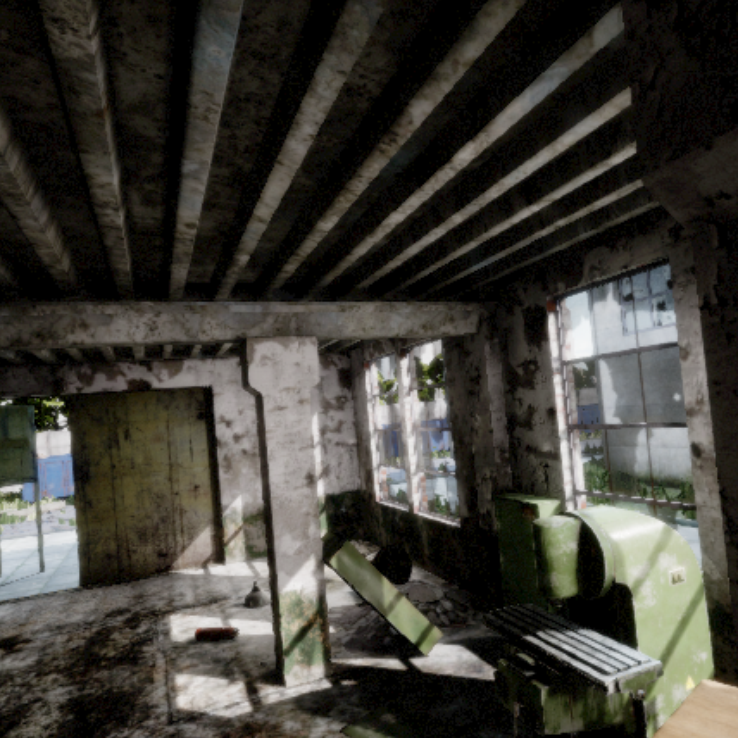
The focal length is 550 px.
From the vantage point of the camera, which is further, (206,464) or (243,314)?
(206,464)

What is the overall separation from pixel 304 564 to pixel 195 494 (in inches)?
259

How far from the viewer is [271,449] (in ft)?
20.6

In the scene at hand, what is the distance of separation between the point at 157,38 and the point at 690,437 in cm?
493

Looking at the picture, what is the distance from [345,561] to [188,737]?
2240mm

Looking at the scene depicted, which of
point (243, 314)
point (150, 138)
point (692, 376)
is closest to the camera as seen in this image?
point (150, 138)

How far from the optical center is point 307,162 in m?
3.79

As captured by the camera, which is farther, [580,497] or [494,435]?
[494,435]

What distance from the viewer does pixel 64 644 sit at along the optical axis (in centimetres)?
806

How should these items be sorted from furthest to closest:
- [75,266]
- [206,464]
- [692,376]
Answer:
[206,464] > [75,266] > [692,376]

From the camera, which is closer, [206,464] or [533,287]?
[533,287]

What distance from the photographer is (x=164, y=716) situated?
5.68 meters

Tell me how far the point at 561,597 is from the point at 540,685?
63cm

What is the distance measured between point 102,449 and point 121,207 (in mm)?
8887

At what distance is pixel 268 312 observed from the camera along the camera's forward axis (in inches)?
255

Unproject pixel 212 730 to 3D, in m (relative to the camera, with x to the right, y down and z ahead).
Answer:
(-1.53, 3.56, 5.32)

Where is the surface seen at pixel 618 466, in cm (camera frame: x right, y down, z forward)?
(851, 335, 1843)

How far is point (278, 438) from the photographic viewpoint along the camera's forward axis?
6322mm

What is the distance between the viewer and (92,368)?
11391 millimetres

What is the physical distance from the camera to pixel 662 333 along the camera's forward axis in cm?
1663

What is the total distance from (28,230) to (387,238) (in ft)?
9.86

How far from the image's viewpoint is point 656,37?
117cm

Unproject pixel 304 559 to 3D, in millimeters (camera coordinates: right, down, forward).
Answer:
(-740, 2197, 6269)
